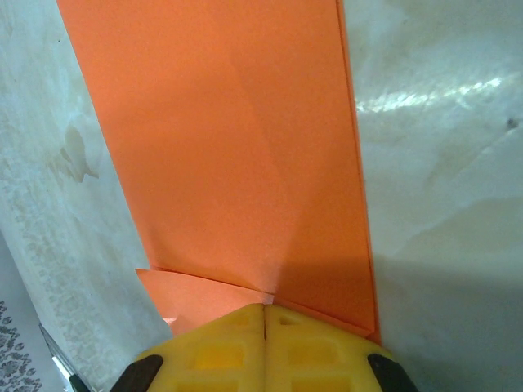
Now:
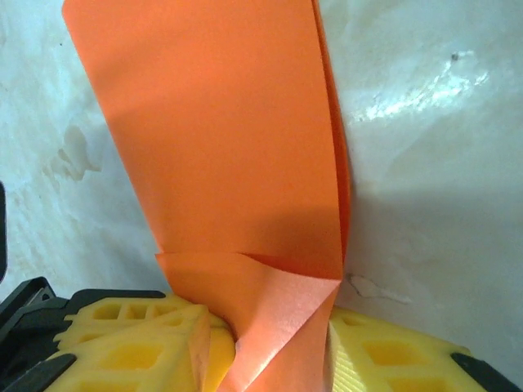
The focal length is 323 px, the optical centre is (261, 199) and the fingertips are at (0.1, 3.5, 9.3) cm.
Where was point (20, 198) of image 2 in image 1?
[31, 188]
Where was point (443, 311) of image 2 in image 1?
out of view
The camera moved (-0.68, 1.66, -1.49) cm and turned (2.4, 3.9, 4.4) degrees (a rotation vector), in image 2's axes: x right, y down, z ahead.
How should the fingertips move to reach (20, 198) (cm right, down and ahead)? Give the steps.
Match in image 1: (31, 188)
Lens distortion: small
Without the rotation = (31, 188) rotated by (-2.4, -3.9, -4.4) degrees = (-4, 221)
Disparity in x = -4 - 20 = -24 px
Pixels from centre = -4 - 261 = -265 px
Depth = (focal length * move right - pixels from centre * move ahead) / disparity = (323 * (-0.68) - (-265) * (-1.49)) / (-24) = (-219.64 - 394.85) / (-24) = -614.49 / (-24) = 25.6 cm
Right of the camera: about -19.4 cm
Down from the camera: about -0.1 cm
From the fingertips = (right, down, depth) - fingertips = (-19.4, -0.1, 25.6) - (0.1, 3.5, 9.3) = (-19.5, -3.6, 16.3) cm
If I closed now, would that point be between the fingertips? no
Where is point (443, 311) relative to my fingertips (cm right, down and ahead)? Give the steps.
Match in image 1: out of view, so can't triangulate
Depth by eye: about 7.8 cm
Right of the camera = (x - centre x) * depth / focal length = (443 - 261) * 7.8 / 323 = 4.4 cm
Down from the camera = (y - centre y) * depth / focal length = (311 - 199) * 7.8 / 323 = 2.7 cm
From the fingertips = (right, down, depth) - fingertips = (4.4, 2.7, 7.8) - (0.1, 3.5, 9.3) = (4.3, -0.8, -1.5) cm
If I closed now, would that point be between the fingertips? maybe
